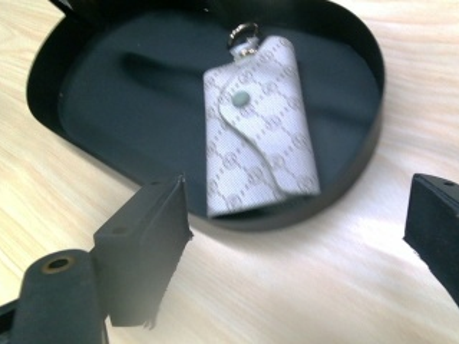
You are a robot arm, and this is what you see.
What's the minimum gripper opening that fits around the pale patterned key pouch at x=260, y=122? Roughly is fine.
approximately 6 cm
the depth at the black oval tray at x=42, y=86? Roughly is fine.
approximately 27 cm
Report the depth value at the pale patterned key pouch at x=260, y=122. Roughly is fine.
approximately 17 cm
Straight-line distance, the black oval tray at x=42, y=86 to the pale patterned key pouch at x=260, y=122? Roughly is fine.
approximately 22 cm
